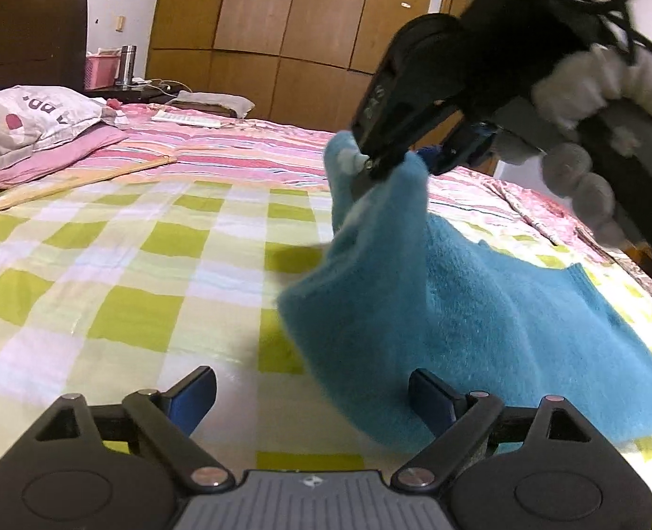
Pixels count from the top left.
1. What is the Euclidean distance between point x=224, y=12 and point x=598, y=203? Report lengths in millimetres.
approx 2279 millimetres
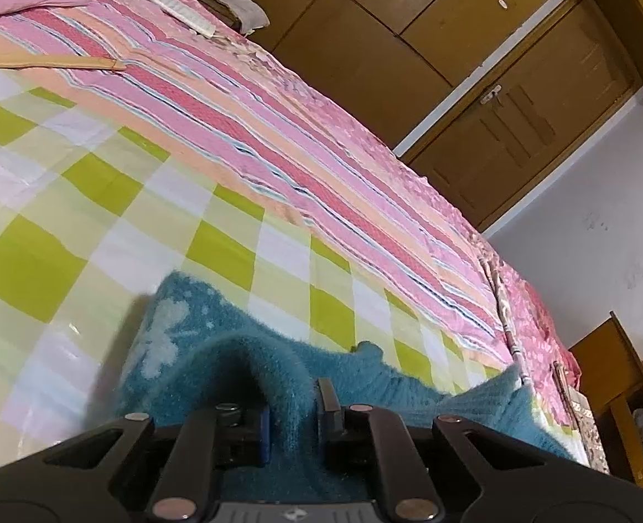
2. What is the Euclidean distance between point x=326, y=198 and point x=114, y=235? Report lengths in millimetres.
approx 346 millimetres
